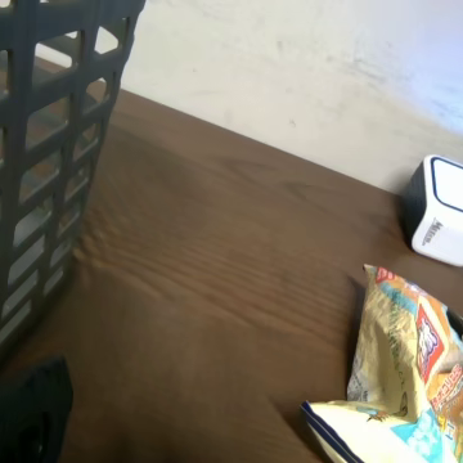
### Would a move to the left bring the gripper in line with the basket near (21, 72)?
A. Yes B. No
A

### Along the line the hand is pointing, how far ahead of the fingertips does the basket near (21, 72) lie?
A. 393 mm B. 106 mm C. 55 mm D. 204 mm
C

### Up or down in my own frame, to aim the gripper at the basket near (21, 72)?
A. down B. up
B

